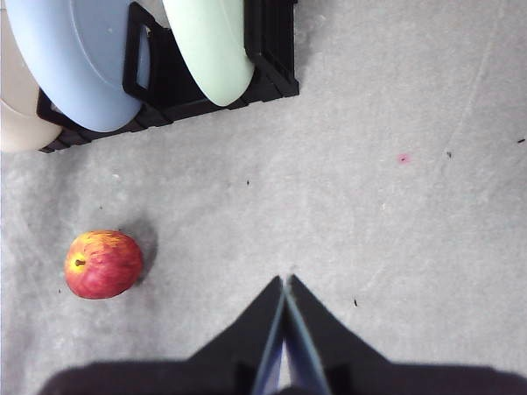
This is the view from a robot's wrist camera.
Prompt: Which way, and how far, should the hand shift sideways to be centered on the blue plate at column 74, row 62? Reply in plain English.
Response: Looks like 18.5 centimetres left.

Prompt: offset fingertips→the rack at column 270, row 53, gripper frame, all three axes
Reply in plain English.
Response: The fingertips need to go 1.4 centimetres left, 7.4 centimetres up and 26.4 centimetres forward.

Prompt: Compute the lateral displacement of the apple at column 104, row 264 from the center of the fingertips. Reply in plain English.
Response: 18.6 centimetres left or so.

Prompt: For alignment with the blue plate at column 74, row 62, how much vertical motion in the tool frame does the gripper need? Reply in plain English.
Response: Nudge it 6.6 centimetres up.

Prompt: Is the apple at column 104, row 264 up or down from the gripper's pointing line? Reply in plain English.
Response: For pointing at the apple at column 104, row 264, the required vertical shift in gripper coordinates is down.

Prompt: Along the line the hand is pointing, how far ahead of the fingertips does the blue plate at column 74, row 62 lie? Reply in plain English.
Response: Estimated 25.6 centimetres.

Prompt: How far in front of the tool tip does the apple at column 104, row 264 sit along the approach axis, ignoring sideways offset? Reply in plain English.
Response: That'd be 24.3 centimetres.

